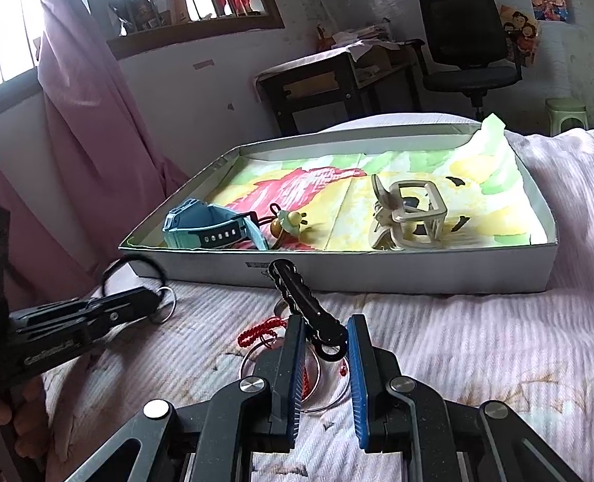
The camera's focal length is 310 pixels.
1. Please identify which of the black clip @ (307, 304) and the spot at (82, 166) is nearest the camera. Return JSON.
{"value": "black clip @ (307, 304)"}
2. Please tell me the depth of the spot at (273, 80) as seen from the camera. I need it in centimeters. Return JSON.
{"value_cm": 106.6}
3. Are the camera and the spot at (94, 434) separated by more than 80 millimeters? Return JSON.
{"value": true}
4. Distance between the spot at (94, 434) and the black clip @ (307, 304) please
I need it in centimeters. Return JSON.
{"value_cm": 15.0}
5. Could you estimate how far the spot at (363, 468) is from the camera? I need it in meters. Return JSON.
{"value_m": 0.103}
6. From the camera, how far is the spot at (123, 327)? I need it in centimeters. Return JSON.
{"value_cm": 20.5}
